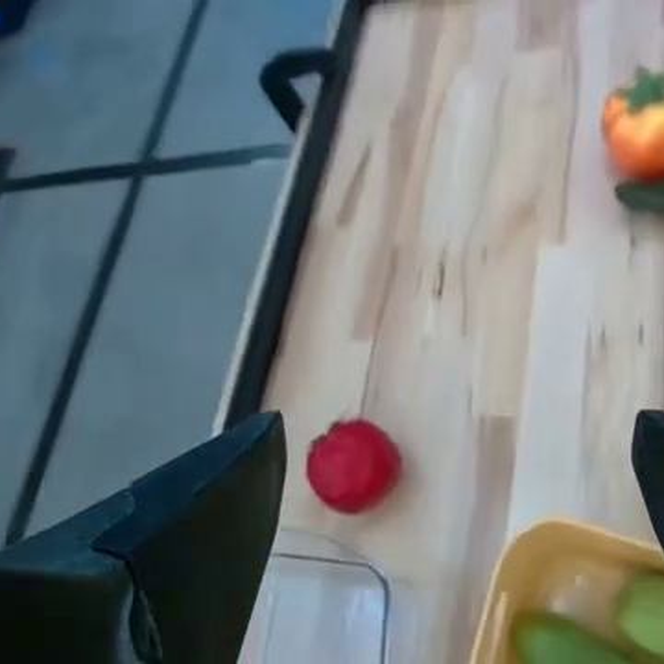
If the gripper has to reach the orange pepper, which way should it move vertically in the image, up or down? up
is the orange pepper sitting to the left of the fingers? no
Quick check: if the gripper pushes 0.6 m straight ahead, do the fingertips stop short of the orange pepper? no
